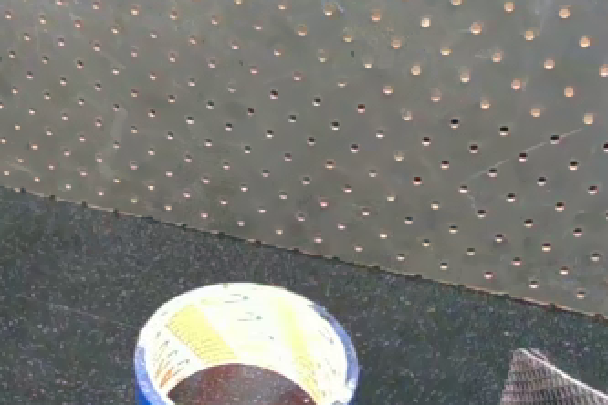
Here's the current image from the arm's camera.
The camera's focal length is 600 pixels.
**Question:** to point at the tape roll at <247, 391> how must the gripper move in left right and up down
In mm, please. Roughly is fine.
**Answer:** right: 5 mm, then down: 158 mm

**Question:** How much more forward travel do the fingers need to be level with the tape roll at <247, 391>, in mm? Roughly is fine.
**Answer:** 136 mm

